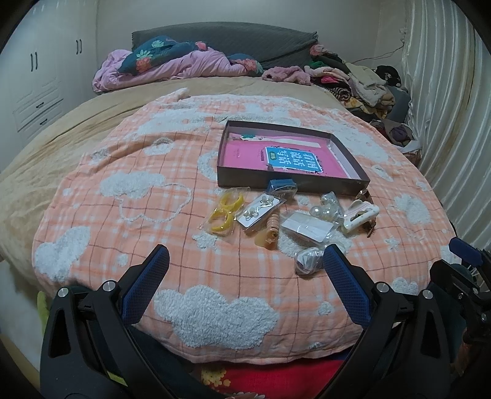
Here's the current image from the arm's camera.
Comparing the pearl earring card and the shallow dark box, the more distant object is the shallow dark box.
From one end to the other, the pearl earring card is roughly 68 millimetres.
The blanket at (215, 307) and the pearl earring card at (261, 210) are 147 millimetres apart.
